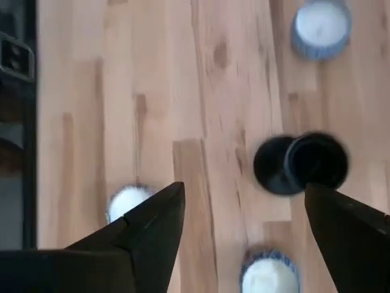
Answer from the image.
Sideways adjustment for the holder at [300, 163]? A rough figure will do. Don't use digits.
three centimetres to the right
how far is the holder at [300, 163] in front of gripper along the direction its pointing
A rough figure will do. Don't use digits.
four centimetres
